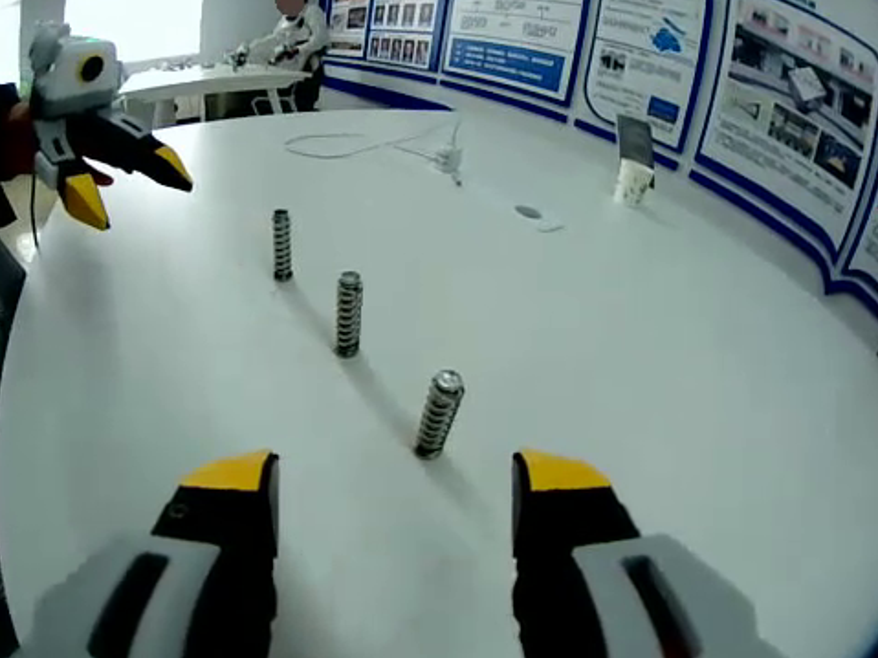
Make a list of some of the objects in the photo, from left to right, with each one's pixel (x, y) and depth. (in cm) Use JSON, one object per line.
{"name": "white desk", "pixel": [158, 87], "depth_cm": 165.1}
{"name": "metal spring", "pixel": [281, 219], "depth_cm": 27.5}
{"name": "metal spring", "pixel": [349, 285], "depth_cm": 21.5}
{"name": "metal spring", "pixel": [446, 389], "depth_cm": 15.9}
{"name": "white power adapter", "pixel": [448, 160], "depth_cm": 57.0}

